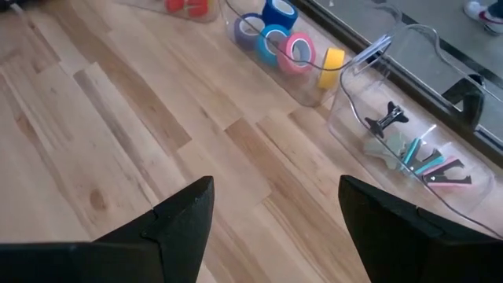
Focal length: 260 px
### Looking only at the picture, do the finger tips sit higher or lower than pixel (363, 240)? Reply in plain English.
In the picture, the finger tips appear higher than pixel (363, 240).

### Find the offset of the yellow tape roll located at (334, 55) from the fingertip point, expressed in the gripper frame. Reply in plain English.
Head 4.1 inches to the right, 1.7 inches up and 11.9 inches forward.

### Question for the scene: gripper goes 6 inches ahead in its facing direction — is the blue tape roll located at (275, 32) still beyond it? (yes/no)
Yes.

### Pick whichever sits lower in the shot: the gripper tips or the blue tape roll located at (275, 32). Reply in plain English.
In the shot, the gripper tips appear lower than the blue tape roll located at (275, 32).

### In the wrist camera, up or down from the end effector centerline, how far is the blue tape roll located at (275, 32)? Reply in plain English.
Around 3.0 inches up, I think.

